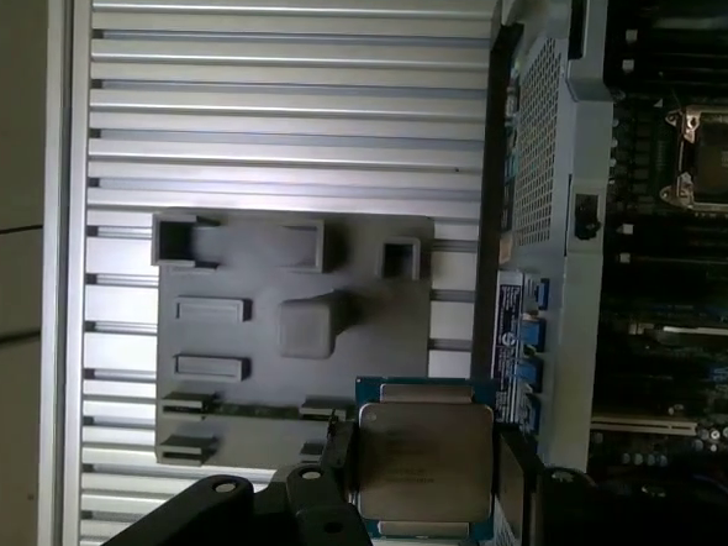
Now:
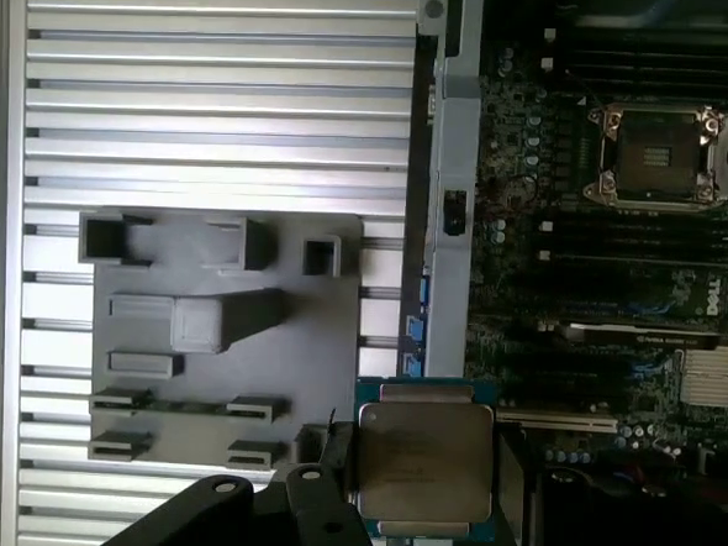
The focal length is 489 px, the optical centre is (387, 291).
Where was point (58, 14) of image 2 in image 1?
[123, 13]
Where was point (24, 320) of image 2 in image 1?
[85, 323]
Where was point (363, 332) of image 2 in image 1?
[433, 335]
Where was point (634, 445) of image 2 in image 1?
[712, 447]
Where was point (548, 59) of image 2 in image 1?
[629, 61]
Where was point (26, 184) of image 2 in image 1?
[89, 185]
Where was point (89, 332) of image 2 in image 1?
[153, 336]
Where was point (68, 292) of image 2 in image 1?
[130, 294]
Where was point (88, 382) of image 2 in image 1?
[152, 385]
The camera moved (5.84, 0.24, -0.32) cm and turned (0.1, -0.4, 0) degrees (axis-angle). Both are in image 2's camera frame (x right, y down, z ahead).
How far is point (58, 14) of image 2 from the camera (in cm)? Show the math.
In image 1: (123, 13)
Lens distortion: small
Corrected for the turn = (123, 13) rotated by (-0.1, 0.4, 0) degrees = (128, 15)
Shift in x = 128 - 58 = 70 px
Pixels from centre = 128 - 387 = -259 px
Depth = (focal length * move right - pixels from centre * move ahead) / shift = (489 * 5.84 - (-259) * (-0.32)) / 70 = (2855.76 - 82.88) / 70 = 2772.88 / 70 = 39.6 cm
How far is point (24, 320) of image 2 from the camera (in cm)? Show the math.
In image 1: (85, 323)
Lens distortion: small
Corrected for the turn = (85, 323) rotated by (-0.1, 0.4, 0) degrees = (90, 324)
Shift in x = 90 - 24 = 66 px
Pixels from centre = 90 - 387 = -297 px
Depth = (focal length * move right - pixels from centre * move ahead) / shift = (489 * 5.84 - (-297) * (-0.32)) / 66 = (2855.76 - 95.04) / 66 = 2760.72 / 66 = 41.8 cm
